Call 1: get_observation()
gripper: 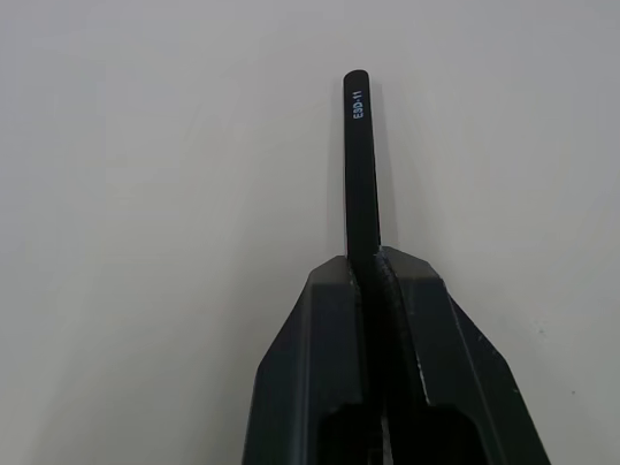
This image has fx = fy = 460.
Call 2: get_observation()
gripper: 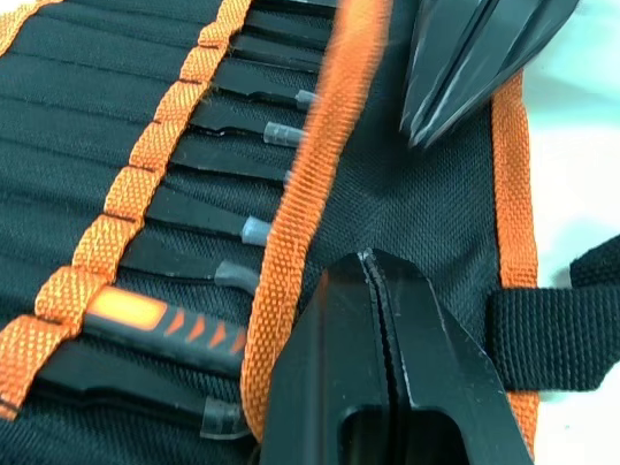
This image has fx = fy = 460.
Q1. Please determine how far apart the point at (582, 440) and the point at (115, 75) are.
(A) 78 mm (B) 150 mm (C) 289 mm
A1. B

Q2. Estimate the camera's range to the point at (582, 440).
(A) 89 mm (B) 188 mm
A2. A

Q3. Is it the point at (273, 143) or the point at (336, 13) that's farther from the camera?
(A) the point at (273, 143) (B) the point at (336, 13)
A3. B

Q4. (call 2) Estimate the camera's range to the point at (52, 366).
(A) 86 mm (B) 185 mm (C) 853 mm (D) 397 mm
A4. A

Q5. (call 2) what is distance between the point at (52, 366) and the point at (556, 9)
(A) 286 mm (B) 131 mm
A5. B

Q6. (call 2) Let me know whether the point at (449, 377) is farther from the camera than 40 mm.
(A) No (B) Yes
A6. B

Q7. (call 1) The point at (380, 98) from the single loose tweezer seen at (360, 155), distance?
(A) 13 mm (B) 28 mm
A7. B

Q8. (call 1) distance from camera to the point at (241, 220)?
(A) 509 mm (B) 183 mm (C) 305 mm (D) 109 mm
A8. D

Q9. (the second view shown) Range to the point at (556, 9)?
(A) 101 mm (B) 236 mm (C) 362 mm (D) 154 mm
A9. A

